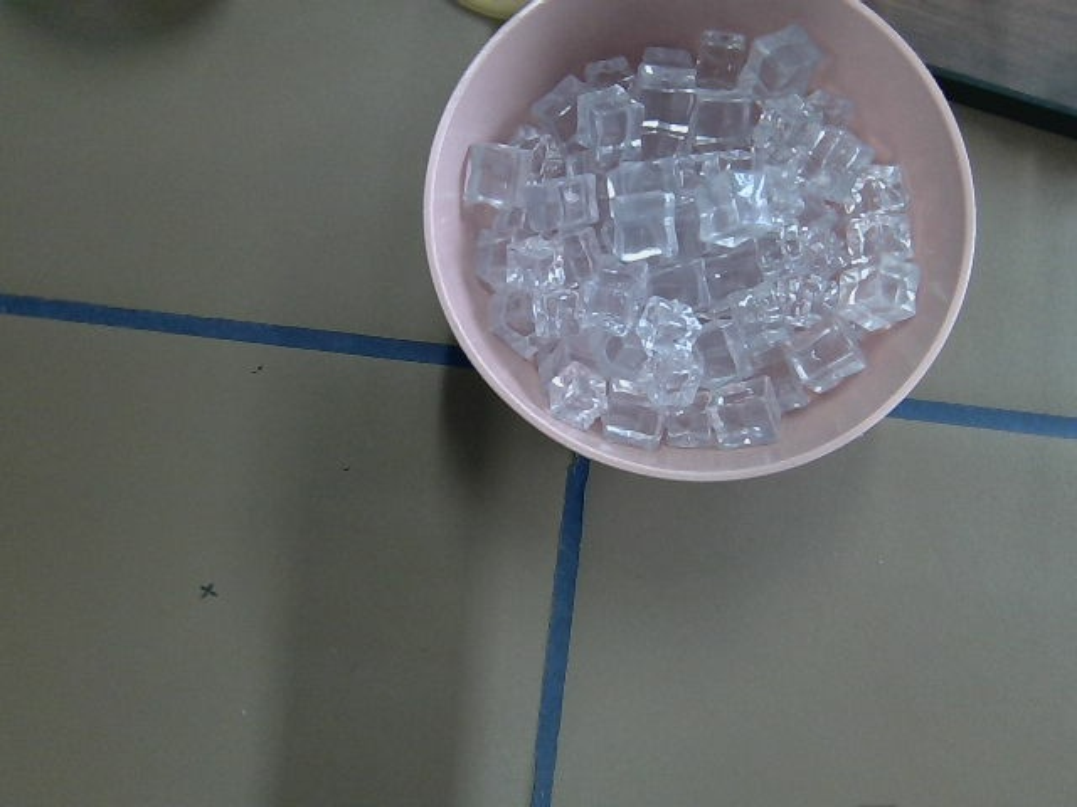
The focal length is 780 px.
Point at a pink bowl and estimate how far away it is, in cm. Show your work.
Position in the image: (547, 42)
Opposite edges: (426, 240), (973, 240)
Apparent size = 973 − 426 = 547 px
True size ≈ 20.4 cm
Distance from the camera = focal length × true size / apparent size = 780 × 20.4 / 547 = 29.1 cm
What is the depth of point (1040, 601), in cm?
36.3
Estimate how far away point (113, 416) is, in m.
0.373
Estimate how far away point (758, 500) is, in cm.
36.8
